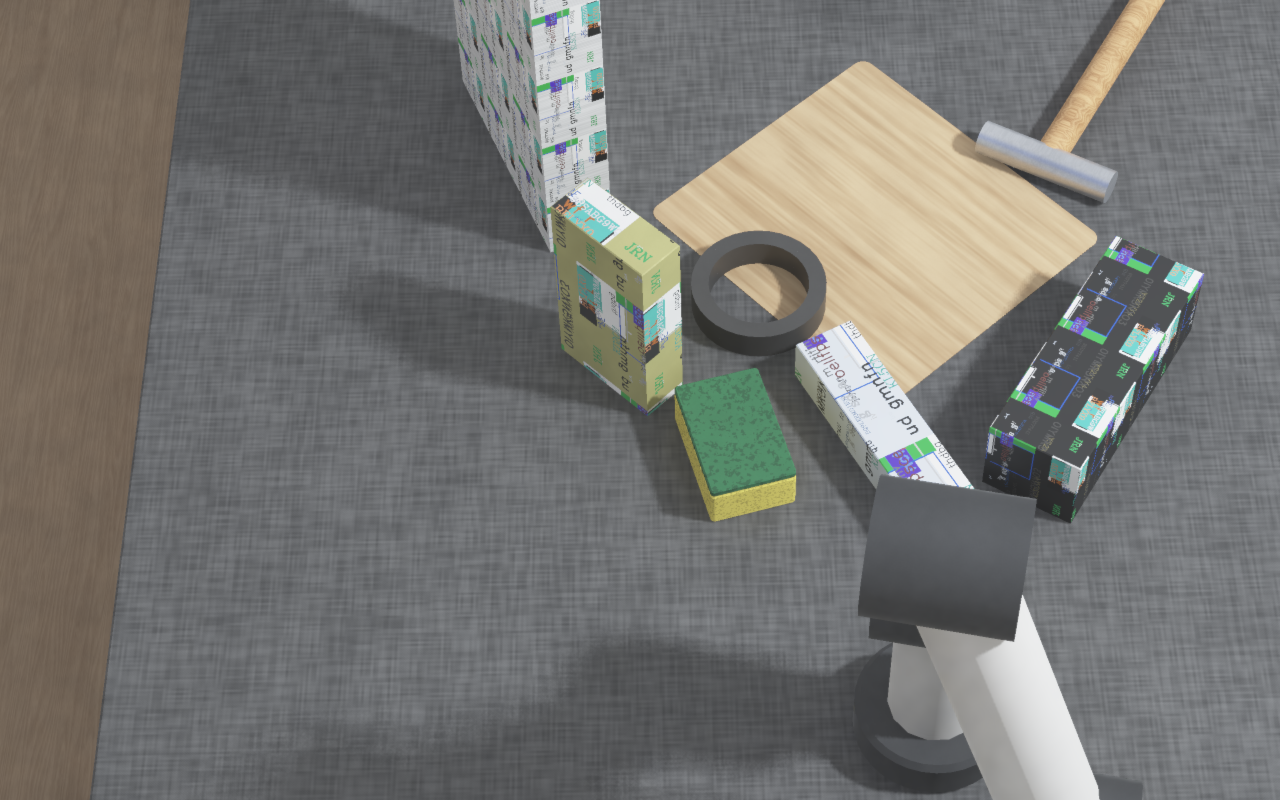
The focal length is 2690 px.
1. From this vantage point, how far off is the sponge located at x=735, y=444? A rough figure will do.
approximately 1.9 m
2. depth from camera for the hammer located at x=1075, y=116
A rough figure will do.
approximately 2.1 m
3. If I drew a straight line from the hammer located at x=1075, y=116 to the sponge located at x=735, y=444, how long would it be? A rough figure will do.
approximately 0.4 m
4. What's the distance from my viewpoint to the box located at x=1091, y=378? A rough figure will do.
approximately 1.9 m
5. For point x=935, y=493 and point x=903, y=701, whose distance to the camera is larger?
point x=903, y=701
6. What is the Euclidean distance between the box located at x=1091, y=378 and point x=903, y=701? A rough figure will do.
approximately 0.3 m
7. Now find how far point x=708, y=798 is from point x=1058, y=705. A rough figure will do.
approximately 0.3 m
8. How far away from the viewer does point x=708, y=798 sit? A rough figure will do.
approximately 1.8 m
